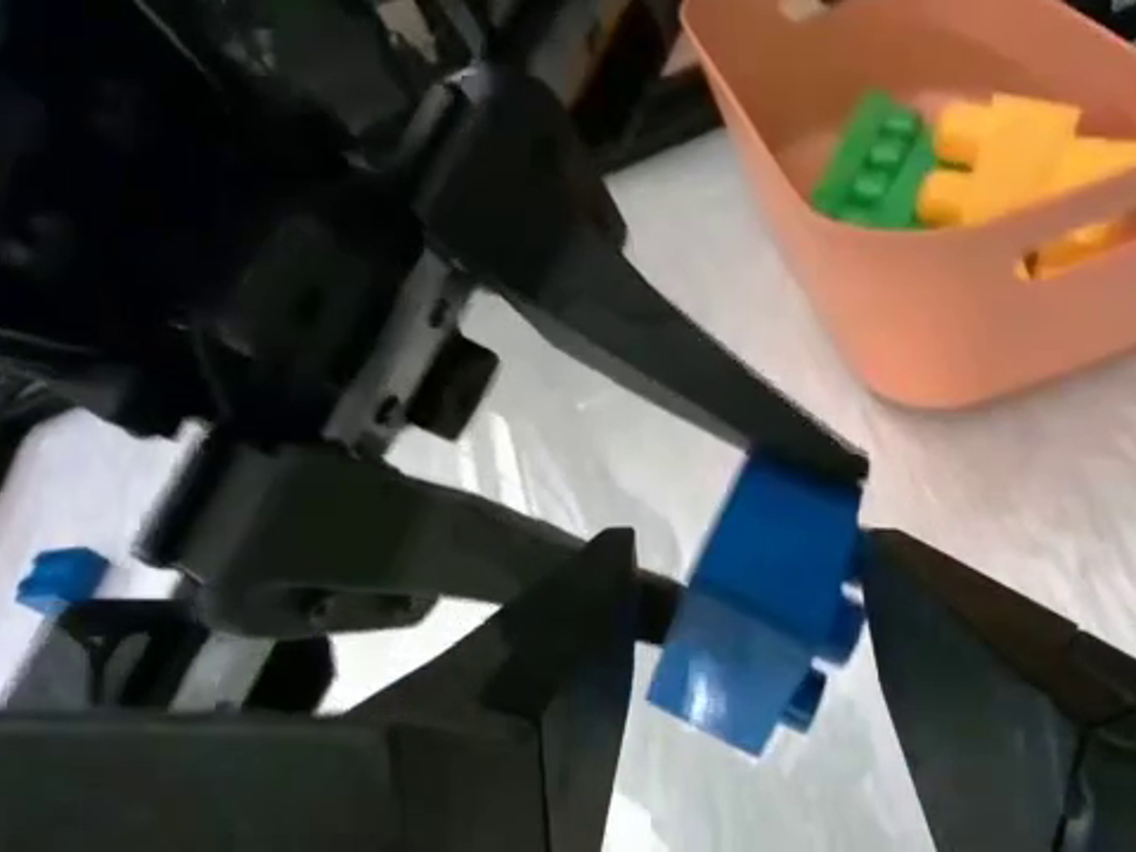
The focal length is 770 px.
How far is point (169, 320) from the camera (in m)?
0.12
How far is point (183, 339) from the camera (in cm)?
11.9
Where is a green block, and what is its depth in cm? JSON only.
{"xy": [879, 166], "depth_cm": 42.1}
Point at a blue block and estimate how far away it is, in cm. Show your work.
Pixel: (69, 569)
Edges: (44, 613), (77, 547)
Apparent size = sqrt((77 - 44)^2 + (613 - 547)^2) = 74 px
Real size: about 4.0 cm
Depth = focal length * real size / apparent size = 770 * 4.0 / 74 = 41.6 cm
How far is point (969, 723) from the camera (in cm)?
7.4
